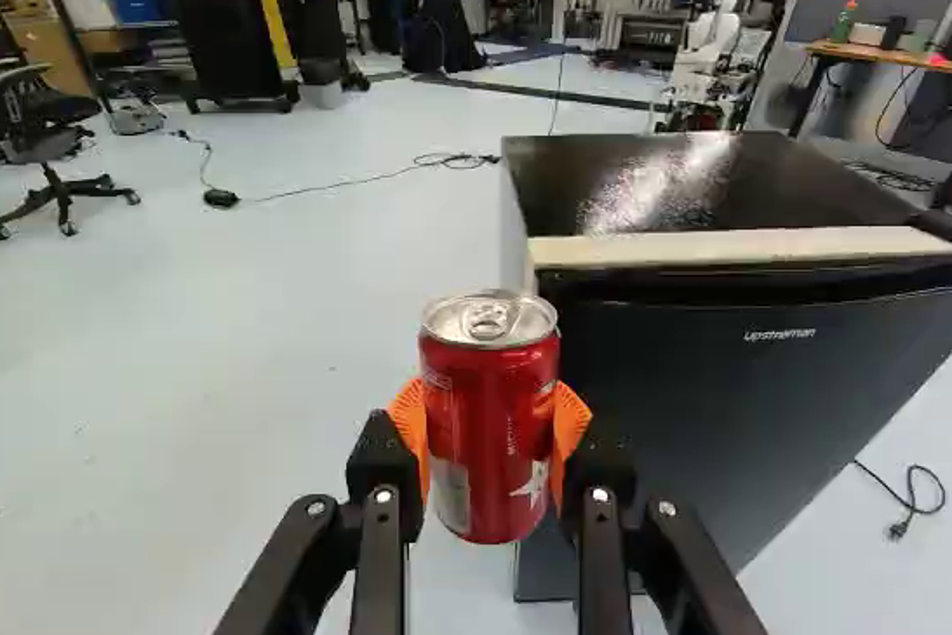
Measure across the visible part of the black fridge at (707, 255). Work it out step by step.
True size ≈ 57.9 cm
Edge pixels: (578, 135), (886, 422)
Apparent size = √((886 − 578)² + (422 − 135)²) = 421 px
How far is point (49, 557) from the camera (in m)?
0.854
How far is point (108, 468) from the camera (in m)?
1.025
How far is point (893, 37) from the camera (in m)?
2.288
